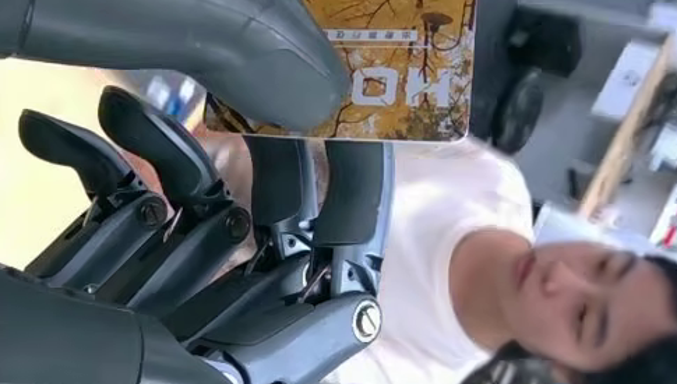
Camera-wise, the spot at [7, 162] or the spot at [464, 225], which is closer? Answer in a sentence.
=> Comparing the spot at [7, 162] with the spot at [464, 225], the nearer to the camera is the spot at [7, 162].
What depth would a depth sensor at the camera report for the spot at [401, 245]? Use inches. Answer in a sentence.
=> From where the picture was taken, the spot at [401, 245] is about 33.3 inches away.
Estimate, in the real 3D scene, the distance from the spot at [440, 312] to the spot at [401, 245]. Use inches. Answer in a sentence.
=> The segment joining the spot at [440, 312] and the spot at [401, 245] has a length of 4.1 inches.
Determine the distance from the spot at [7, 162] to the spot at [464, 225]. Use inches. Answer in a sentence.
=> As the crow flies, the spot at [7, 162] to the spot at [464, 225] is 22.2 inches.
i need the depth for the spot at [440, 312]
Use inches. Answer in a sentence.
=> From where the picture was taken, the spot at [440, 312] is about 32.1 inches away.
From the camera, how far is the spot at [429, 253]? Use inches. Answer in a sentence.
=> The spot at [429, 253] sits 32.6 inches from the camera.
